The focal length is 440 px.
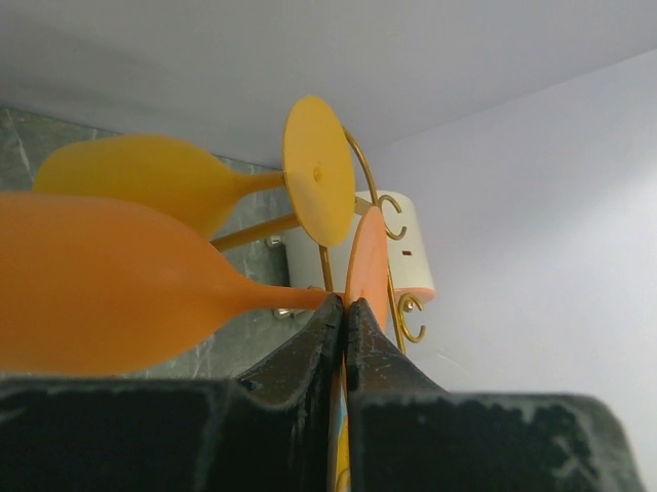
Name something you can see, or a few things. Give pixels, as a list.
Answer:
- yellow wine glass (138, 173)
- orange wine glass (76, 282)

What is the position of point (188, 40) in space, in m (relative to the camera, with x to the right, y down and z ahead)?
(-0.131, -0.194, 0.430)

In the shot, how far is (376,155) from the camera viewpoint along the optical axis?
3.057ft

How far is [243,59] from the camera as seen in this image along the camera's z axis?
48.5 centimetres

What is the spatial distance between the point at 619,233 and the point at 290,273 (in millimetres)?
584

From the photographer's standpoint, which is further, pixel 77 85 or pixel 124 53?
pixel 77 85

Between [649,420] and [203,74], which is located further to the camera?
[649,420]

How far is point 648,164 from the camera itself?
0.719m

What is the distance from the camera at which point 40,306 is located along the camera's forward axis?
16.9 cm

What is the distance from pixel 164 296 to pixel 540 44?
0.654m

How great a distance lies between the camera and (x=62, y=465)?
3.2 centimetres

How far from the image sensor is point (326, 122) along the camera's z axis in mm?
233

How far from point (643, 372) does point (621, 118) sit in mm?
452

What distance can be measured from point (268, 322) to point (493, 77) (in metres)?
0.536

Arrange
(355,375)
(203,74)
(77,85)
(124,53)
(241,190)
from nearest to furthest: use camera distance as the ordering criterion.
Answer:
(355,375) < (241,190) < (124,53) < (77,85) < (203,74)

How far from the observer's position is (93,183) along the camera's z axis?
0.873ft

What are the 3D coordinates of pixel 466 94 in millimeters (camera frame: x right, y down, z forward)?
(236, -258, 737)

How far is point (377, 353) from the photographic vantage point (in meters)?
0.092
